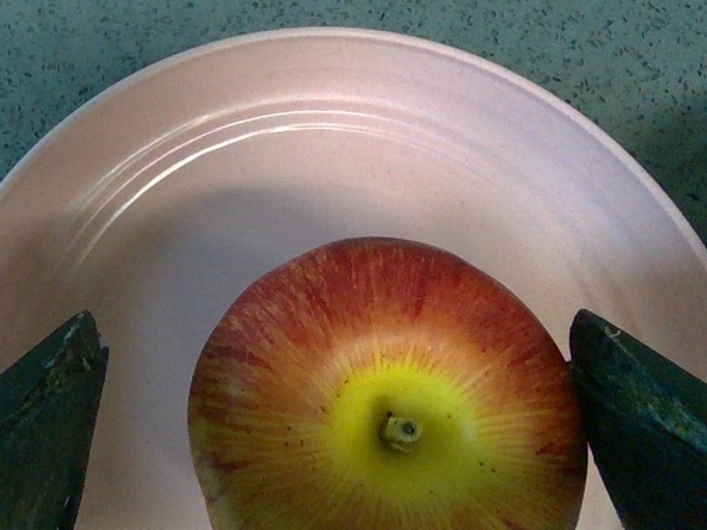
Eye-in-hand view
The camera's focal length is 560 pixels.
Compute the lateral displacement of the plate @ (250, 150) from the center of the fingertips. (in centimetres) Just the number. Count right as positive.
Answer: -1.6
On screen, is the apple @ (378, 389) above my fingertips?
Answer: no
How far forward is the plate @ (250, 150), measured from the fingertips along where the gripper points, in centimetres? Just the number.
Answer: 8.0
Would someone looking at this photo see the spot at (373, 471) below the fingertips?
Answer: yes
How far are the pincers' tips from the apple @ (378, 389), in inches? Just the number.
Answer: 0.7
